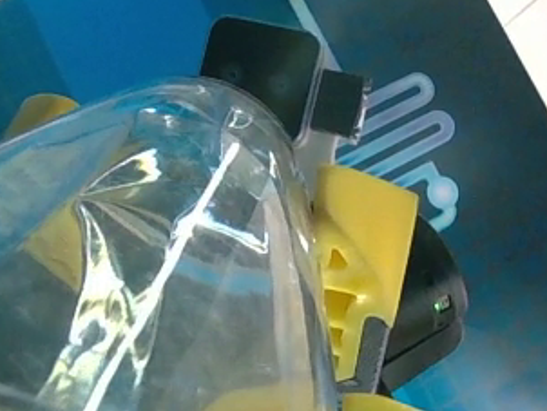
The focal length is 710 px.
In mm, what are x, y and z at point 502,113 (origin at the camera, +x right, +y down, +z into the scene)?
(289, -117, 870)

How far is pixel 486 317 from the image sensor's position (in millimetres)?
848

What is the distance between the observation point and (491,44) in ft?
2.880

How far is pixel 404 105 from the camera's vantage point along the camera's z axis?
0.865 metres

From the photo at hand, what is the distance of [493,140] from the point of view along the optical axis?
0.867m

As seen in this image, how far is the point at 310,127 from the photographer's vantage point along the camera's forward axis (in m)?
0.249

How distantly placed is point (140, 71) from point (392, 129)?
313 mm

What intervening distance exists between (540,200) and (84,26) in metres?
0.597

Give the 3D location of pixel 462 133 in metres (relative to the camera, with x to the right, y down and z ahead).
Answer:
(0.237, -0.091, 0.866)

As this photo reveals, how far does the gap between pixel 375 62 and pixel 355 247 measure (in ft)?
2.428

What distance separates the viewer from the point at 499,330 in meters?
0.848

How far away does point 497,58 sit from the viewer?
0.876 metres

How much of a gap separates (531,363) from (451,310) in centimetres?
60.8

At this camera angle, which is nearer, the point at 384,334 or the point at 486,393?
the point at 384,334

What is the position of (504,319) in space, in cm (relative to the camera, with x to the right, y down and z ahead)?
(28.1, 13.8, 84.9)

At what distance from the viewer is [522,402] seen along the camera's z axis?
2.763 feet

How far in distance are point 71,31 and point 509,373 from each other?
0.667 metres

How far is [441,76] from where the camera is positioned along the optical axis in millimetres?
871

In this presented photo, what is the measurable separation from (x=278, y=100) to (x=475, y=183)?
2.162 ft
